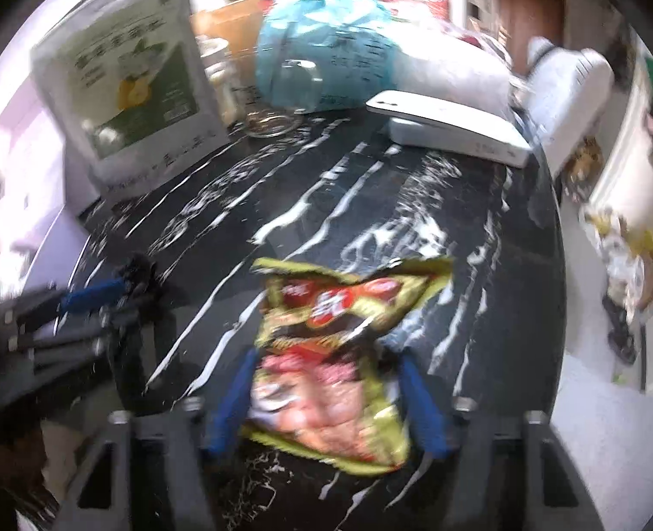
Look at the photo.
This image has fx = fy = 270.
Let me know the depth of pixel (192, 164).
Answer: 27.2 centimeters
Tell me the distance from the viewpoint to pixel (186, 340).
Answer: 14.0 centimeters
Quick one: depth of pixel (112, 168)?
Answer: 21.4 centimeters
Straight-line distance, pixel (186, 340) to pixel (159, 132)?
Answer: 22.5 centimeters
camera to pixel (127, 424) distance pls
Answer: 5.1 centimeters
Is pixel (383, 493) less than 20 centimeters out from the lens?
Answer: yes
